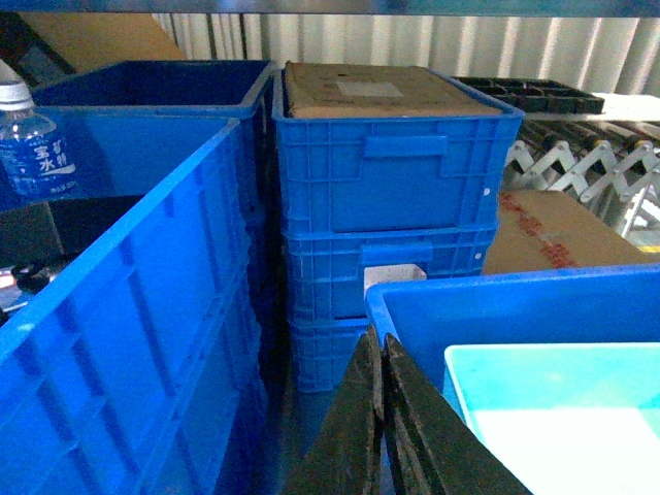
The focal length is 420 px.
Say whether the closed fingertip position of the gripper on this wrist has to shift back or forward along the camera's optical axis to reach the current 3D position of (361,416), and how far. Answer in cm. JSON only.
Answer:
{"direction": "back", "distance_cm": 2.7}

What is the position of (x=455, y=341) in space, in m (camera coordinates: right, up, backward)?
(0.132, -0.096, -0.479)

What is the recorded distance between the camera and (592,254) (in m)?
0.82

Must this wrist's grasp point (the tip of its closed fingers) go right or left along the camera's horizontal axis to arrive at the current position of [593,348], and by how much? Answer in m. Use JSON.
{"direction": "right", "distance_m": 0.261}

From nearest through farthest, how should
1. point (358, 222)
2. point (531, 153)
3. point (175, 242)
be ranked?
point (175, 242), point (358, 222), point (531, 153)

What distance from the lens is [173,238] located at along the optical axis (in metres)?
0.33

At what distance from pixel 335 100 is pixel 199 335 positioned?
389 millimetres

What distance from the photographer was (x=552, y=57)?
1.51 metres

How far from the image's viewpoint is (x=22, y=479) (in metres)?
0.18

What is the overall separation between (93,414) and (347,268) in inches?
16.24

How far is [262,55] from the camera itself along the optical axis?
143.6cm

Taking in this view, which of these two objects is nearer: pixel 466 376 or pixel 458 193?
pixel 466 376

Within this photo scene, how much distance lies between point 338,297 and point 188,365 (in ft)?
1.02

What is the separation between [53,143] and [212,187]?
215mm

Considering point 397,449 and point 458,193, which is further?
point 458,193

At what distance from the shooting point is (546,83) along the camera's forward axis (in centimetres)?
131.8

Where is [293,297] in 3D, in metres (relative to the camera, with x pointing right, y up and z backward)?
(-0.071, -0.060, -0.638)

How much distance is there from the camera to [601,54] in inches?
59.42

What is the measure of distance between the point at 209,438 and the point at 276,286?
352mm

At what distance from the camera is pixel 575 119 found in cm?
112.6

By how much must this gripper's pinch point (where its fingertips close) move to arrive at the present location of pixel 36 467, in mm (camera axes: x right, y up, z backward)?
(-146, -73, -91)

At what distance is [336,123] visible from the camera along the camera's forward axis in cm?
50.6

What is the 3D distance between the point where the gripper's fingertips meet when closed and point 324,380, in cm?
66.9

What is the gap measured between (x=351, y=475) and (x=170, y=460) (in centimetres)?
32.5

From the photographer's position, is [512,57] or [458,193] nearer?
[458,193]

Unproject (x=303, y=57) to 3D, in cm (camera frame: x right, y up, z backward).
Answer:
(-12.8, 71.1, -147.7)

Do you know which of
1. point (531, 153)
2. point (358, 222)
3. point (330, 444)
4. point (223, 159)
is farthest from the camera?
point (531, 153)
